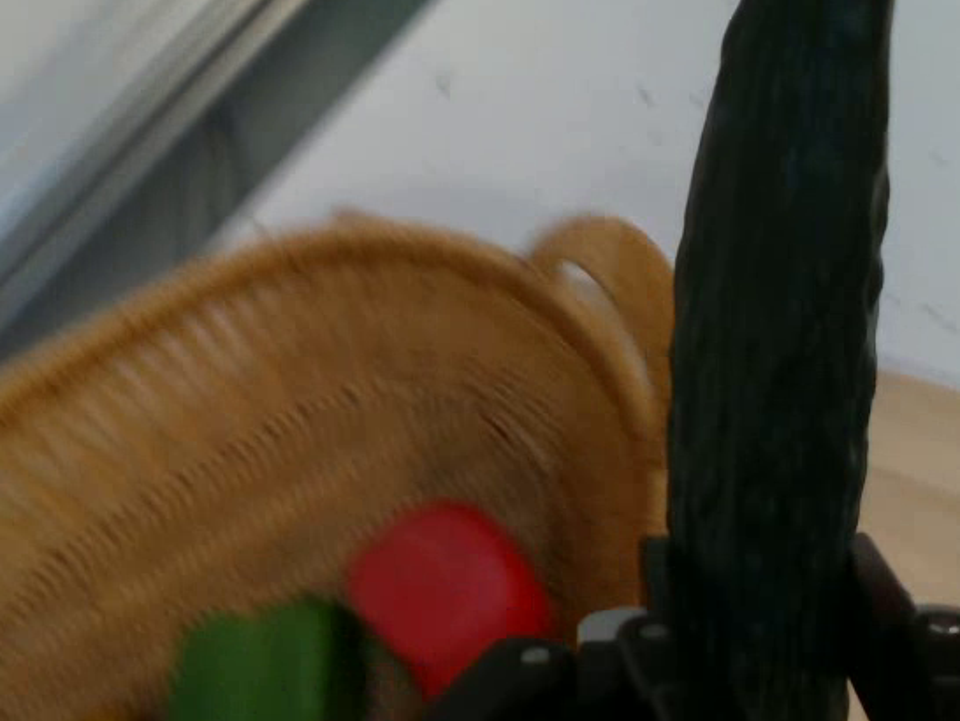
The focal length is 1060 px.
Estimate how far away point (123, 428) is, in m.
0.479
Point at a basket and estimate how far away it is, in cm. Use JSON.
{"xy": [213, 440], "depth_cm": 48.8}
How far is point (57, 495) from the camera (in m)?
0.479
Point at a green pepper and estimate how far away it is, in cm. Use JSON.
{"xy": [268, 686], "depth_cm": 39.8}
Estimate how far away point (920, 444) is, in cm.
44.5
